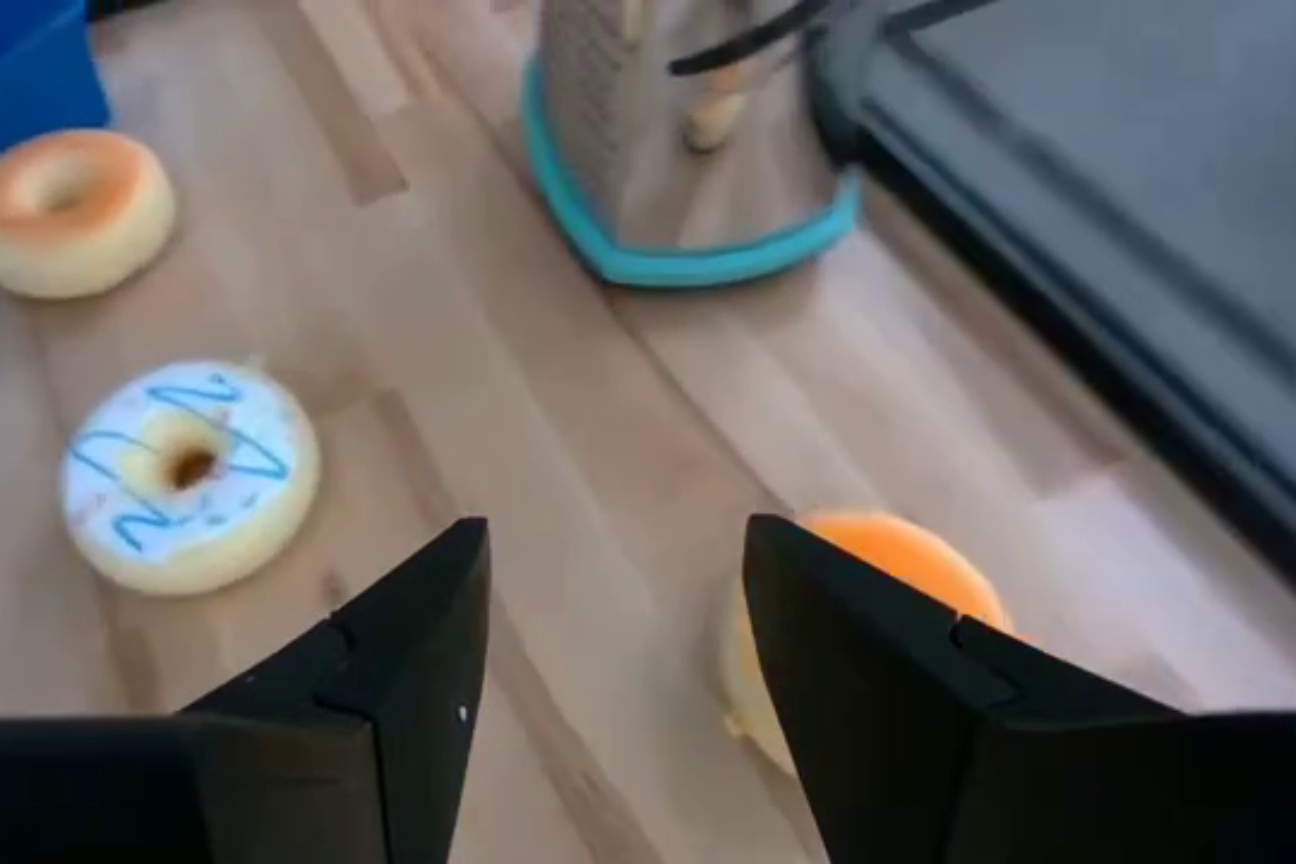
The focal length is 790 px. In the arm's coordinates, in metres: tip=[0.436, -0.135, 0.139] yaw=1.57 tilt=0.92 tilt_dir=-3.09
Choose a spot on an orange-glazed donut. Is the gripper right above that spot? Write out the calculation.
Orange-glazed donut: pixel (66, 214)
Spot straight below the gripper: (623, 746)
Gap right in the image ≈ -0.215 m
Gap up in the image ≈ 0.193 m
Image right, in the arm's axes = (cos(yaw), sin(yaw)) = (cos(1.57), sin(1.57)) = (0.001, 1.000)
Image up, in the arm's axes = (-sin(yaw), cos(yaw)) = (-1.000, 0.001)
Move = gap right × image right + gap up × image up = -0.215 × (0.001, 1.000) + 0.193 × (-1.000, 0.001) = (-0.193, -0.215) m
Goal = tip + move = (0.436, -0.135) + (-0.193, -0.215) = (0.243, -0.350) m
Length of the move = √((-0.193)² + (-0.215)²) = 0.289 m
Lined up (within 0.02 m)? 0.289 ≥ 0.02, so no
